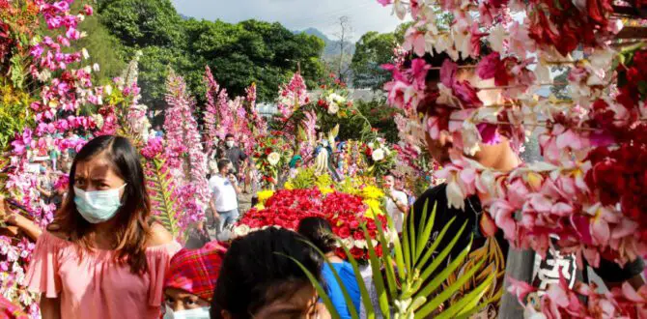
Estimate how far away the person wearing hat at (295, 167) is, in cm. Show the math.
Endpoints: (299, 154), (289, 176)
Physical span ≈ 39.1 cm
Span in the image = sqrt((299 - 289)^2 + (176 - 154)^2) = 24 px
Focal length ≈ 590 px
Distance = focal length * physical span / span in the image = 590 * 39.1 / 24 = 961.2 cm
